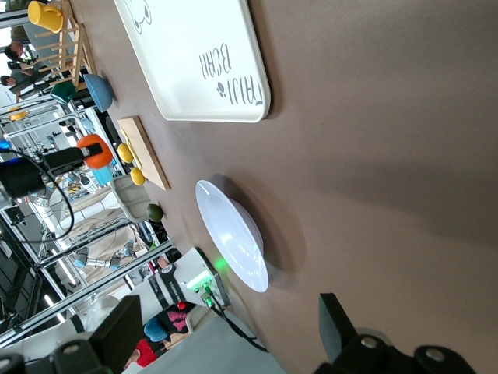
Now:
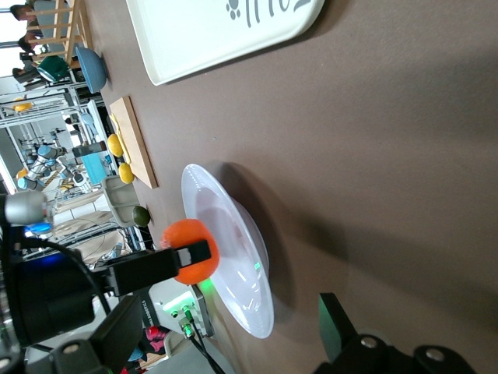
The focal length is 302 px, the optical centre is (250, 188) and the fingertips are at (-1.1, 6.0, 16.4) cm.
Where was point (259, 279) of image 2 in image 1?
[256, 252]
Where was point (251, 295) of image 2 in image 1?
[253, 265]
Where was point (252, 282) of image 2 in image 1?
[253, 255]
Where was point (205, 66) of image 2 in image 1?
[205, 120]
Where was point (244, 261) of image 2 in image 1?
[247, 242]
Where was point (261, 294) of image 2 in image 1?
[260, 263]
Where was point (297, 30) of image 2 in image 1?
[259, 120]
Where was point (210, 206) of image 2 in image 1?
[218, 206]
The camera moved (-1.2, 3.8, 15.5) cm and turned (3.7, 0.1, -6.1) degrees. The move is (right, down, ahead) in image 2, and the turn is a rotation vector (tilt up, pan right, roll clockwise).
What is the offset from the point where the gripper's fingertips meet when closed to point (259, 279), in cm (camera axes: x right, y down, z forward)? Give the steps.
Match in image 1: (256, 252)
Lens distortion: small, but the shift is too small to rely on once the turn is undone
Depth by eye ~ 28.7 cm
Right of the camera = (x - centre x) * depth / focal length = (259 - 250) * 28.7 / 302 = 0.9 cm
Down from the camera = (y - centre y) * depth / focal length = (279 - 188) * 28.7 / 302 = 8.6 cm
Offset = (right, down, depth) - fingertips = (0.9, 8.6, 28.7) - (-1.1, 6.0, 16.4) = (2.0, 2.6, 12.3) cm
If I closed now, would that point be between the fingertips? no
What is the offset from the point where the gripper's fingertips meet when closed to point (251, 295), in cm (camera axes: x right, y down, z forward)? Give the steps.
Match in image 1: (253, 265)
Lens distortion: small
Without the rotation = (253, 265) rotated by (-3.7, -0.1, 6.1) degrees = (243, 286)
Disparity in y = 286 - 295 = -9 px, too small to triangulate
Depth by eye ~ 37.0 cm
Right of the camera = (x - centre x) * depth / focal length = (251 - 250) * 37.0 / 302 = 0.1 cm
Down from the camera = (y - centre y) * depth / focal length = (295 - 188) * 37.0 / 302 = 13.1 cm
Offset = (right, down, depth) - fingertips = (0.1, 13.1, 37.0) - (-1.1, 6.0, 16.4) = (1.2, 7.1, 20.6) cm
If I closed now, would that point be between the fingertips? no
